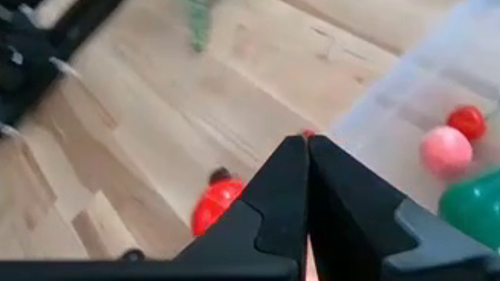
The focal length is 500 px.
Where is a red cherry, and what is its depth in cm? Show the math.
Position in the image: (208, 205)
Endpoints: (192, 224), (235, 181)
Size in the image = √((235 − 192)² + (224 − 181)²) = 61 px
Physical size ≈ 4.4 cm
Depth = focal length × physical size ÷ size in the image = 500 × 4.4 ÷ 61 = 36.1 cm
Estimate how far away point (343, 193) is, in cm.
7.6
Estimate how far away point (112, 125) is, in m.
0.55
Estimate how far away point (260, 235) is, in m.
0.06
